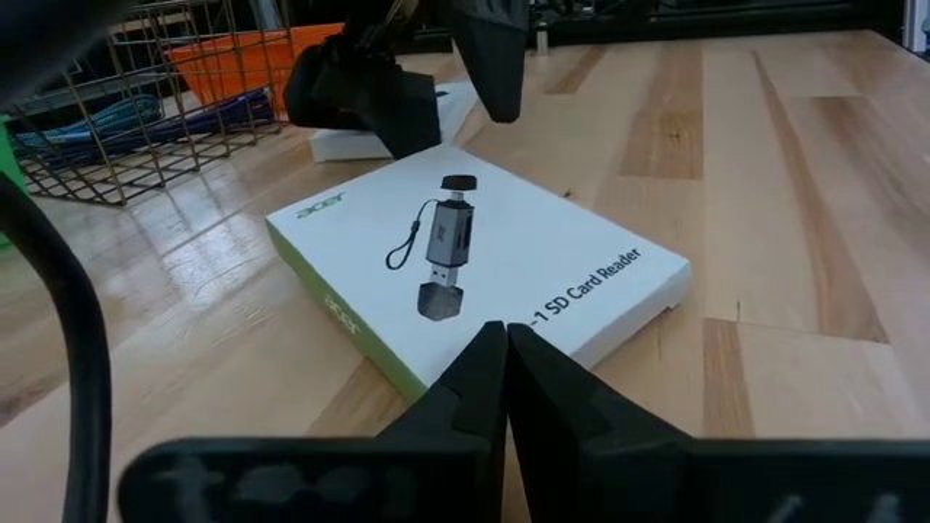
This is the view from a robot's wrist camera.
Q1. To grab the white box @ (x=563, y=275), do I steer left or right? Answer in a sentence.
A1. Horizontally, the white box @ (x=563, y=275) is offset from the gripper to the right.

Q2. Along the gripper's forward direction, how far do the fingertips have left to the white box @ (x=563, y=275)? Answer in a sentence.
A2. Counting only the direction the gripper points, the white box @ (x=563, y=275) is ahead of the jaw tips by 0.031 meters.

